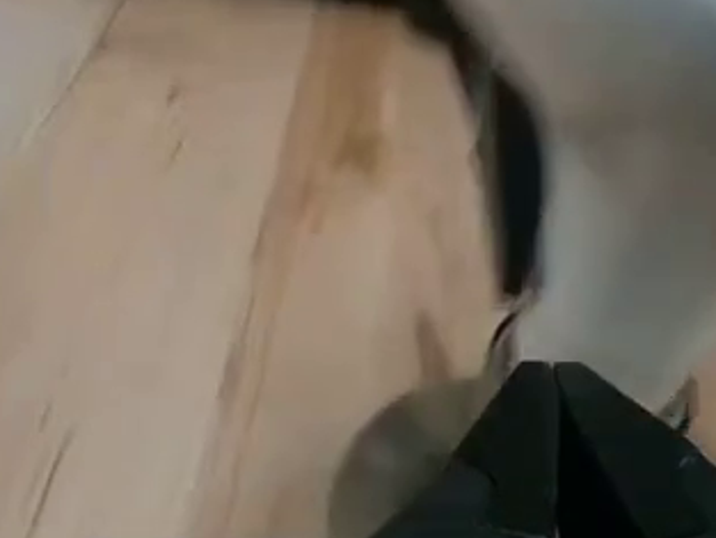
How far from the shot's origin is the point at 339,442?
213 mm

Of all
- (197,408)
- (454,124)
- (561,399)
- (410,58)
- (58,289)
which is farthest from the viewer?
(410,58)

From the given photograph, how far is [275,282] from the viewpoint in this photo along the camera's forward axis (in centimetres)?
25.7

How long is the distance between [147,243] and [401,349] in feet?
0.310

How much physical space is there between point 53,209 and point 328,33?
177 millimetres

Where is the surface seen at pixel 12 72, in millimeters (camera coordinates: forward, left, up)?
(336, 140, 82)

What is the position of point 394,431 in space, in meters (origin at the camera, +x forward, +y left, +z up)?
(0.216, -0.011, -0.047)

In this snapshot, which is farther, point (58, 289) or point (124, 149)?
point (124, 149)

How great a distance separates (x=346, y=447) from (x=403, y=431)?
0.68 inches

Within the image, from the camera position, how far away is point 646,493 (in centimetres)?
6.3

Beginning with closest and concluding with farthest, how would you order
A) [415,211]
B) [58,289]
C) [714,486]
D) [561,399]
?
[714,486]
[561,399]
[58,289]
[415,211]

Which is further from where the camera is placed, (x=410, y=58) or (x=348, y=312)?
(x=410, y=58)

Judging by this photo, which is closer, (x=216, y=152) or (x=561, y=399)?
(x=561, y=399)

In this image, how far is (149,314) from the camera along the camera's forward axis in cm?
24.4

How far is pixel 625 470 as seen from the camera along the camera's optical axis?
6.7 centimetres

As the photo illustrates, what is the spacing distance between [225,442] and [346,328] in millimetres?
54

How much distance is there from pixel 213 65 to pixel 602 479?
1.053ft

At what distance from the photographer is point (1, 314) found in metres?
0.240

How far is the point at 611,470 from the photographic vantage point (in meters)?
0.068

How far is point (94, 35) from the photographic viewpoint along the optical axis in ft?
1.200

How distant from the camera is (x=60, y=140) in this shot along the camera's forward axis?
30.5 centimetres

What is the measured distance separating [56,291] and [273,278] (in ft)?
0.213

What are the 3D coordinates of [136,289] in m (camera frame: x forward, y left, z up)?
(0.251, 0.068, -0.007)
